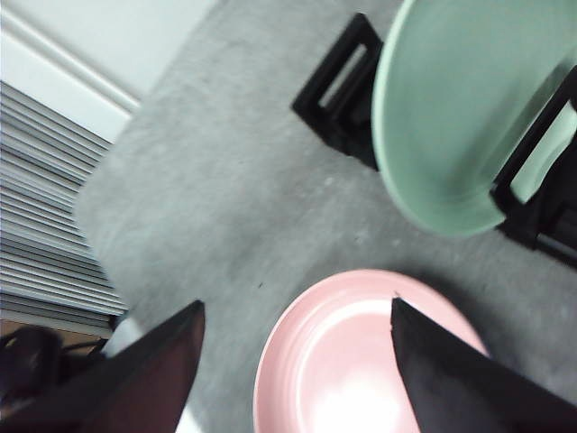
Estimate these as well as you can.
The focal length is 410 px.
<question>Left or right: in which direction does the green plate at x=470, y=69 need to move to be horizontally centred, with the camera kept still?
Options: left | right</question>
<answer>left</answer>
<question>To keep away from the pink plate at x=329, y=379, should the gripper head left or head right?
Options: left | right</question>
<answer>left</answer>
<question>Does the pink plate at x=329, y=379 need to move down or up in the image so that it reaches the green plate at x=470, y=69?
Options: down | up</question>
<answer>up</answer>
